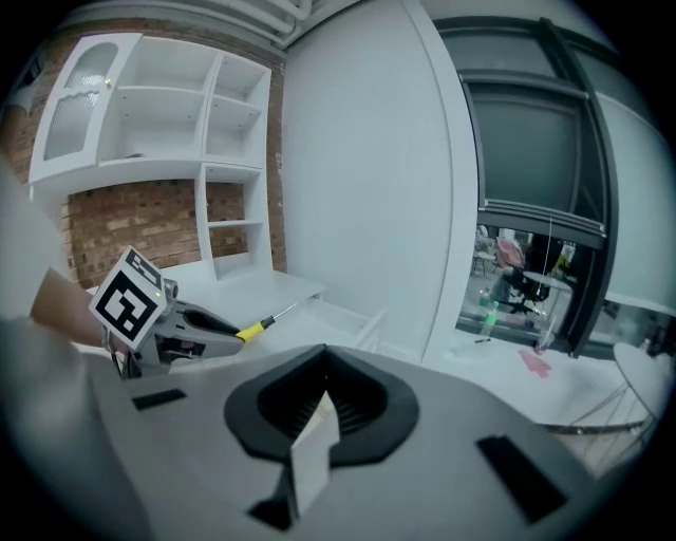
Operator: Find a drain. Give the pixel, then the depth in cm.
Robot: I don't see a drain.
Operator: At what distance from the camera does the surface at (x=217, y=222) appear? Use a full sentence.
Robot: Relative to the camera, the surface at (x=217, y=222) sits at a depth of 54.0 cm.
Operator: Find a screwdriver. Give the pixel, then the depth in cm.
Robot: (x=260, y=323), 23.1 cm
